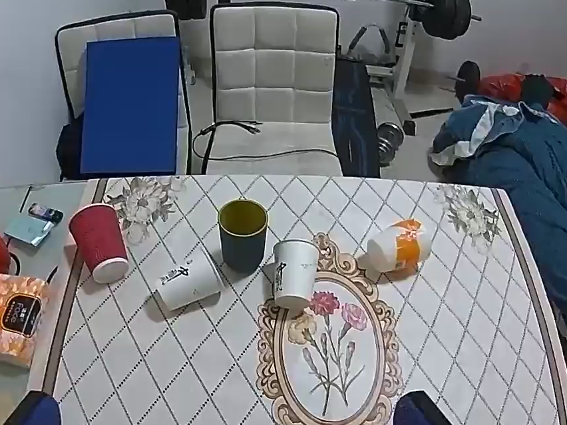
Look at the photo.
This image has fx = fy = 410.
1. After a horizontal flip of the picture, which one should I tell a viewer is the leftmost, the orange tissue pack or the orange-and-white paper cup located at 398,245?
The orange-and-white paper cup
2. If the aim is to nudge the orange-and-white paper cup located at 398,245 so it ends up nearer the orange tissue pack, should the gripper contact the orange-and-white paper cup located at 398,245 on its left or right side from the camera's perspective?
Right
